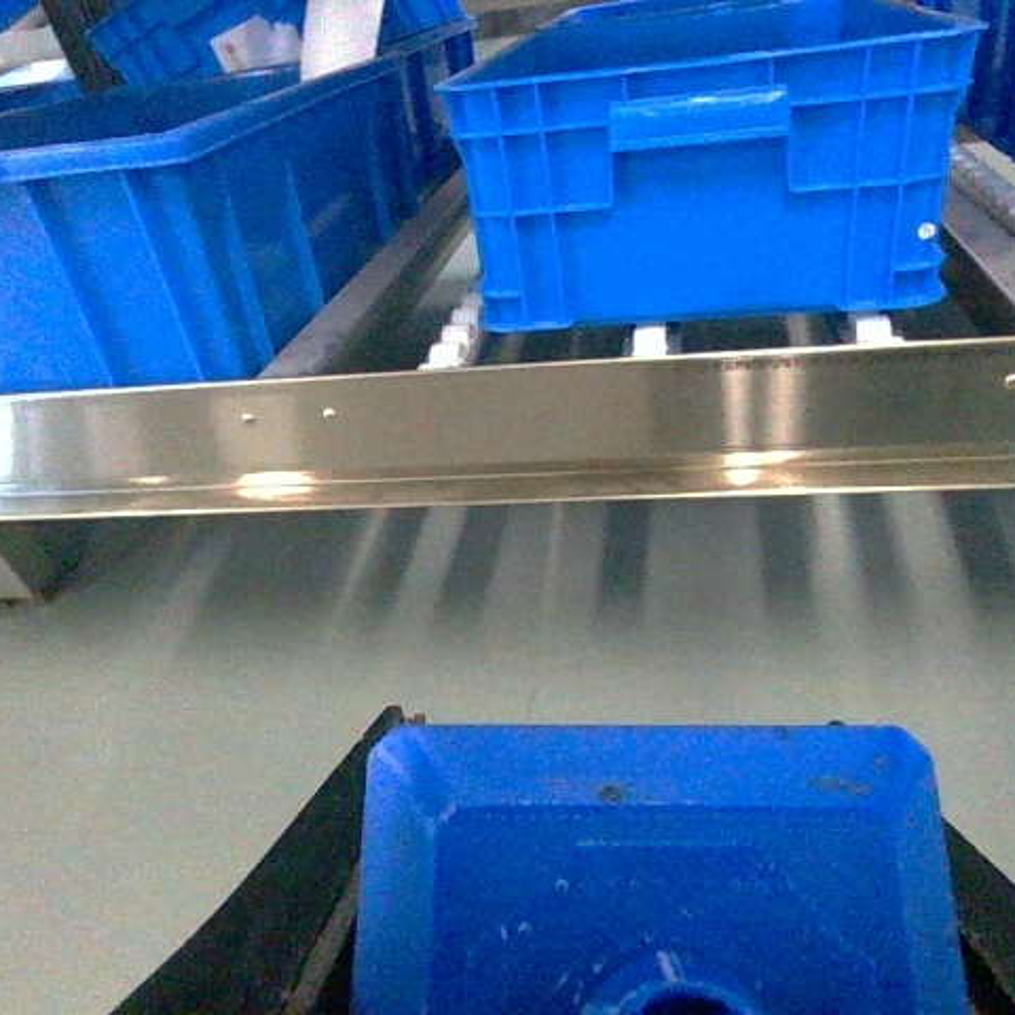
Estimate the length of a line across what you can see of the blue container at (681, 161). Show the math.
True size ≈ 28.8 cm
Endpoints: (468, 174), (948, 146)
Size in pixels = √((948 − 468)² + (174 − 146)²) = 481 px
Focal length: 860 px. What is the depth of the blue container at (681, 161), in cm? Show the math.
Depth = focal length × true size / size in pixels = 860 × 28.8 / 481 = 51.5 cm
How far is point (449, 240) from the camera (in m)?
0.85
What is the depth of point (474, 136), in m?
0.52
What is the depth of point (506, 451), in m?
0.55
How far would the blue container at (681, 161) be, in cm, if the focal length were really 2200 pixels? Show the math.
Depth = focal length × true size / size in pixels = 2200 × 28.8 / 481 = 131.7 cm
